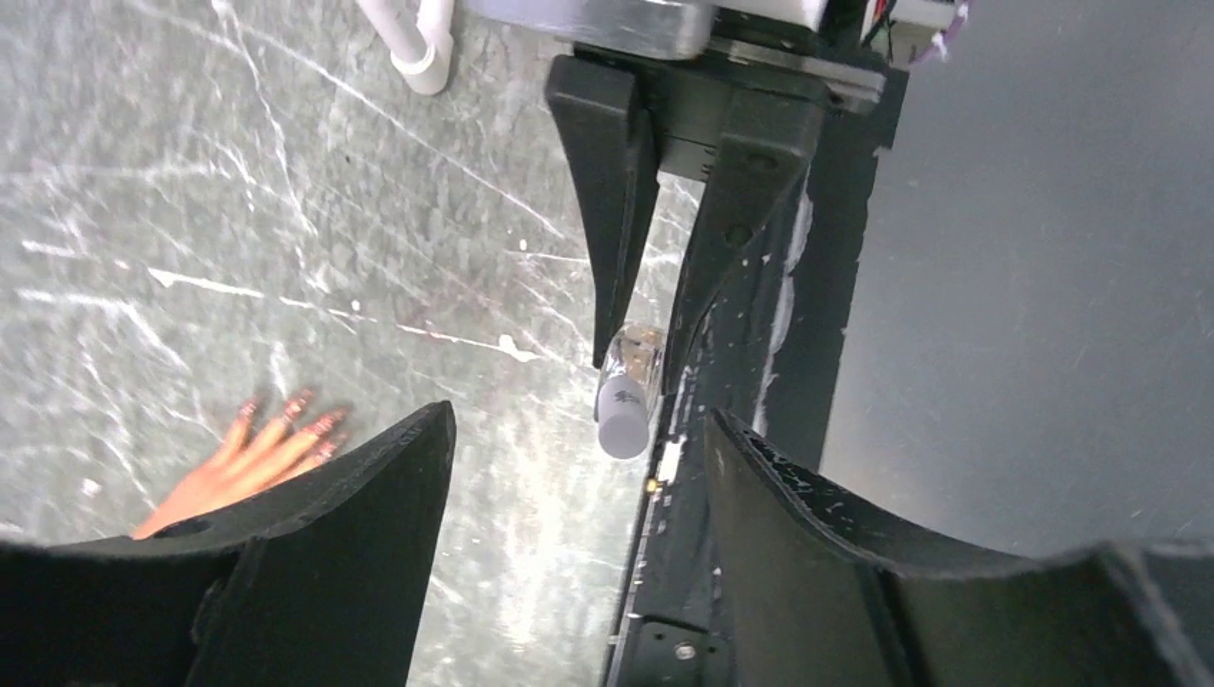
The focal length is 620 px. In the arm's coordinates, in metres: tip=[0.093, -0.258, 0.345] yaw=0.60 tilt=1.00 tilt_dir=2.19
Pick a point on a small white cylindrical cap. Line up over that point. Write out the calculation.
Small white cylindrical cap: at (622, 394)
Spot straight below the gripper: (609, 418)
Offset right in the picture ≈ 0.010 m
Offset up in the picture ≈ 0.009 m
Picture right, in the arm's axes = (cos(yaw), sin(yaw)) = (cos(0.60), sin(0.60)) = (0.825, 0.565)
Picture up, in the arm's axes = (-sin(yaw), cos(yaw)) = (-0.565, 0.825)
Move = offset right × picture right + offset up × picture up = 0.010 × (0.825, 0.565) + 0.009 × (-0.565, 0.825) = (0.003, 0.013) m
Goal = tip + move = (0.093, -0.258) + (0.003, 0.013) = (0.096, -0.245) m
Length of the move = √(0.003² + 0.013²) = 0.013 m
Lined up before moving (within 0.02 m)? 0.013 < 0.02, so yes
